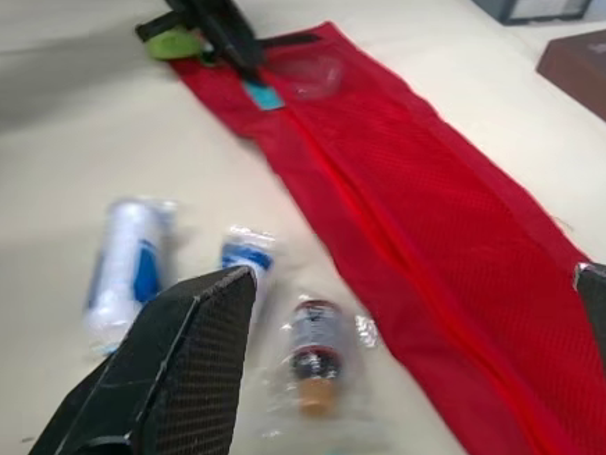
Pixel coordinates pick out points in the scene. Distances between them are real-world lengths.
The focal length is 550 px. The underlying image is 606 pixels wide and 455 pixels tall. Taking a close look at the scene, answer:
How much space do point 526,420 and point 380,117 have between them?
27.3cm

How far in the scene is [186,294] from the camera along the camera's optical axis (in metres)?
0.082

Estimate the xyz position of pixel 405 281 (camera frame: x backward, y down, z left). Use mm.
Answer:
(-335, 33, -65)

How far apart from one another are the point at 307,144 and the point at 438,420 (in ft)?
0.752

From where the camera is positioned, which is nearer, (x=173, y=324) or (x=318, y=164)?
(x=173, y=324)

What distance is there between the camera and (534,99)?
531 millimetres

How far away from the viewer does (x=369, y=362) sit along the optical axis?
30.2 centimetres

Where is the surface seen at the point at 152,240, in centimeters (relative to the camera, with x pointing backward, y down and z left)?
(-32.8, 0.7, 8.7)

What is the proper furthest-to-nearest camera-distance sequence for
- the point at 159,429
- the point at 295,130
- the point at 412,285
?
the point at 295,130, the point at 412,285, the point at 159,429

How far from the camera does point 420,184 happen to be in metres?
0.404

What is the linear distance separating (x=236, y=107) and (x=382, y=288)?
0.207 metres

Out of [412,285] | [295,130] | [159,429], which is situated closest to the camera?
[159,429]

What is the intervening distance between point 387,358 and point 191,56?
1.070 ft

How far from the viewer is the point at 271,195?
39.2 cm

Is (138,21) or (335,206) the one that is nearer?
(335,206)

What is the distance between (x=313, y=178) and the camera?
394 mm

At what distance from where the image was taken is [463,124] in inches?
18.84

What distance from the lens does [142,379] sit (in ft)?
0.212

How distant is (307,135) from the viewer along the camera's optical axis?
1.406 feet

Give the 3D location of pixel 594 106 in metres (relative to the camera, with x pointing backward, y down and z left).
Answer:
(-0.523, -0.123, -0.294)

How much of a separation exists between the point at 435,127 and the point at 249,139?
159 mm

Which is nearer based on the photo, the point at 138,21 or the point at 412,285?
the point at 412,285

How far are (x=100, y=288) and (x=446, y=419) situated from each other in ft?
0.652
